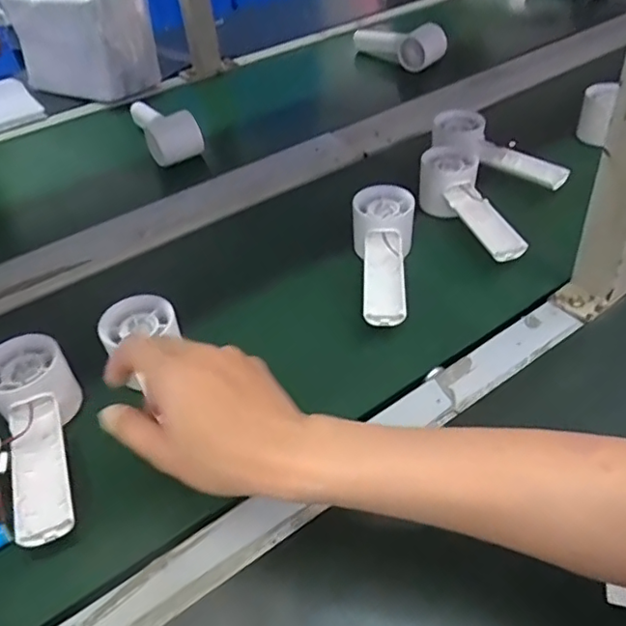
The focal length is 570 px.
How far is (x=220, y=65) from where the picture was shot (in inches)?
38.08

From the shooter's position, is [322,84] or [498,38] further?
[498,38]

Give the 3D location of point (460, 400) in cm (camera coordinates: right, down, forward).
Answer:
(11.0, 6.5, 42.8)

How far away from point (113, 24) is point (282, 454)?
780 mm

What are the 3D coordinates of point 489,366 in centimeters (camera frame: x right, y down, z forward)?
(13.8, 4.2, 44.7)

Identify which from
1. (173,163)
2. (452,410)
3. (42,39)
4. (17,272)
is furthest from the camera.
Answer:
(42,39)

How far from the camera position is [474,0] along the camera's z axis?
140.1cm

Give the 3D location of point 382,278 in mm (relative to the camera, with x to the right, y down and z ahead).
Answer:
(59, -29, 492)

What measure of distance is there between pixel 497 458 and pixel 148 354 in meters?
0.197

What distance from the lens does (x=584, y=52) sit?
66.7cm

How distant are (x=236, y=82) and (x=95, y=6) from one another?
0.262 m

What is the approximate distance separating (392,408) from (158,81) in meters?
0.731

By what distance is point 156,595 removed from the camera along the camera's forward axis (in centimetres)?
34.0

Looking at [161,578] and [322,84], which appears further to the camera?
[322,84]

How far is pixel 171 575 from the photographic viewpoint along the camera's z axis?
1.148ft

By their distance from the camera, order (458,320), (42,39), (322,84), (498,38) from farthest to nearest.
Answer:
1. (498,38)
2. (322,84)
3. (42,39)
4. (458,320)

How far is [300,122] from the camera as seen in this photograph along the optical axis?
3.536 feet

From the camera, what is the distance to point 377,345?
1.843ft

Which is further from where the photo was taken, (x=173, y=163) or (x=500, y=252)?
(x=173, y=163)

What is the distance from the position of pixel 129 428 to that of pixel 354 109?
0.847 metres

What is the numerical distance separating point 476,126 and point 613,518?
0.507 meters

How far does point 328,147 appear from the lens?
0.735 meters

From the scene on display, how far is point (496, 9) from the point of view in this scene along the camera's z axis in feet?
4.456
